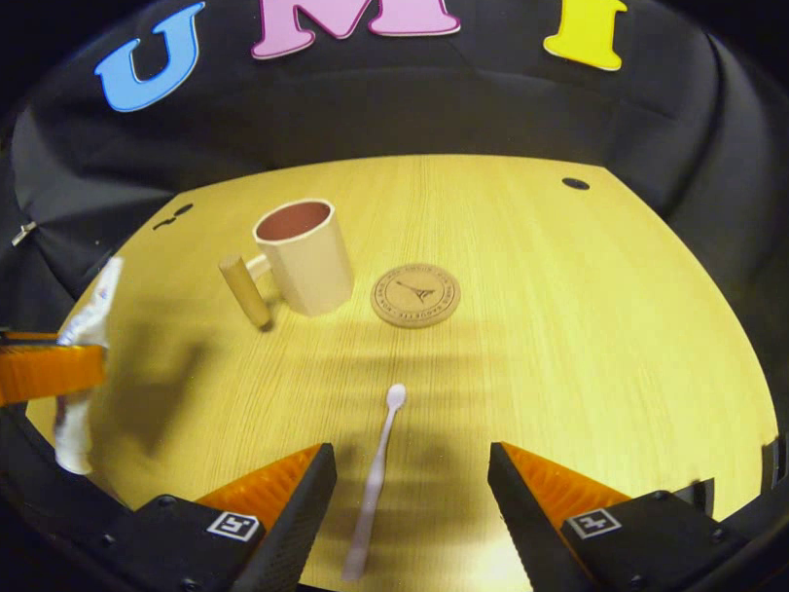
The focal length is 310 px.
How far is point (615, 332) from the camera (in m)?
0.254
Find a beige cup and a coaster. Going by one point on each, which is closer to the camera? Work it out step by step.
Beige cup: pixel (313, 271), depth ≈ 27.7 cm
Coaster: pixel (417, 293), depth ≈ 32.0 cm
Compare the depths: 27.7 < 32.0
Closer: beige cup
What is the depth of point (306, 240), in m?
0.250
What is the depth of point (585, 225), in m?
0.384
